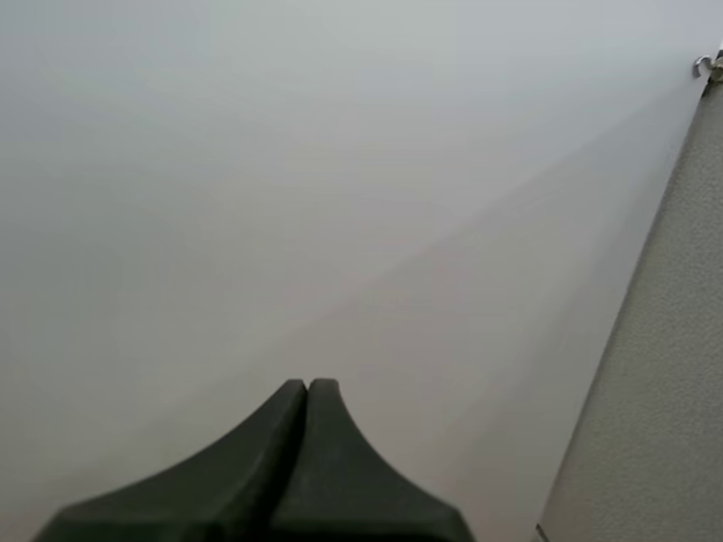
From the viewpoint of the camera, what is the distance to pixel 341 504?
0.055 meters

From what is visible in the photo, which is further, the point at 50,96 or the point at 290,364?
the point at 290,364

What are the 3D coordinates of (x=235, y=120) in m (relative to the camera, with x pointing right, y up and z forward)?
(-0.085, 0.102, 0.304)

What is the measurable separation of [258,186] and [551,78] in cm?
22.3

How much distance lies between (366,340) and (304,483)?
34.1 centimetres

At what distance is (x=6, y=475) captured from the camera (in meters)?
0.394

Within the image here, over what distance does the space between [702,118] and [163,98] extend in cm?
39.8

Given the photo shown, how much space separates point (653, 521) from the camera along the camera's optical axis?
16.12 inches

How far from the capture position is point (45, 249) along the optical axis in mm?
315

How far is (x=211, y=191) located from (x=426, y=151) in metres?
0.158

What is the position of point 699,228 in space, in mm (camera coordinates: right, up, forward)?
(269, 34, 354)

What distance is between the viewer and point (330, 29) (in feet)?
0.951

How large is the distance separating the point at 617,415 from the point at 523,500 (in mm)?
208

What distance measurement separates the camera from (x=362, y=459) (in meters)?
0.072

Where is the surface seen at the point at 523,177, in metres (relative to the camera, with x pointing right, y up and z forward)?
(0.126, 0.073, 0.349)

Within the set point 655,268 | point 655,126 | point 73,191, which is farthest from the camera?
point 655,268

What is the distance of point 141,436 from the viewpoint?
407mm

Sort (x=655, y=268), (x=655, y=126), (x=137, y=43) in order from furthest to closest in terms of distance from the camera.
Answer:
1. (x=655, y=268)
2. (x=655, y=126)
3. (x=137, y=43)

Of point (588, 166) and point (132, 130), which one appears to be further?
point (588, 166)

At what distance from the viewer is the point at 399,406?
1.489ft

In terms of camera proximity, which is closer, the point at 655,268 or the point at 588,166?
the point at 588,166

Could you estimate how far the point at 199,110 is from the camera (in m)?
0.297

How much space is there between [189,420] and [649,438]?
42.4 cm
